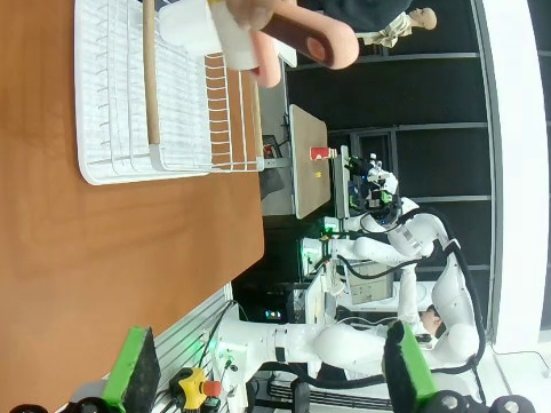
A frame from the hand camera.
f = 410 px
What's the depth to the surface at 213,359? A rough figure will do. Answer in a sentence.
Seen from the camera, the surface at 213,359 lies at a depth of 1041 mm.
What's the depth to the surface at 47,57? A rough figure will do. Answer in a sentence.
Seen from the camera, the surface at 47,57 lies at a depth of 451 mm.
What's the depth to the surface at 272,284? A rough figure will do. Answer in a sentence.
Seen from the camera, the surface at 272,284 lies at a depth of 2274 mm.
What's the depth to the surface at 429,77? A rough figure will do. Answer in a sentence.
Seen from the camera, the surface at 429,77 lies at a depth of 4464 mm.
